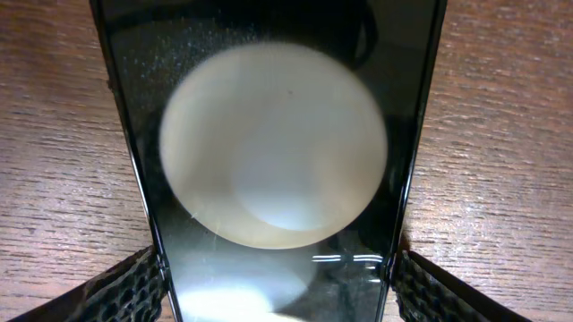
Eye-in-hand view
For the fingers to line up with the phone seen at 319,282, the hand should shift 1.2 cm right.
